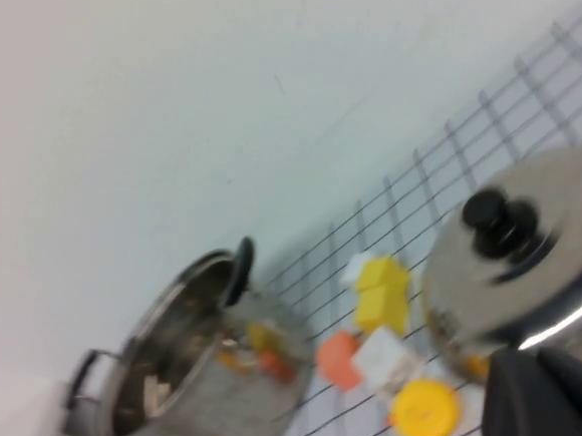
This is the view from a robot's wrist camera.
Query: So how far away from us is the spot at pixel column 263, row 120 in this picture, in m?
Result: approximately 0.750 meters
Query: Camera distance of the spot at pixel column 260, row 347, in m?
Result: approximately 0.609 meters
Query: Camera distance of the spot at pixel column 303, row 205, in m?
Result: approximately 0.818 meters
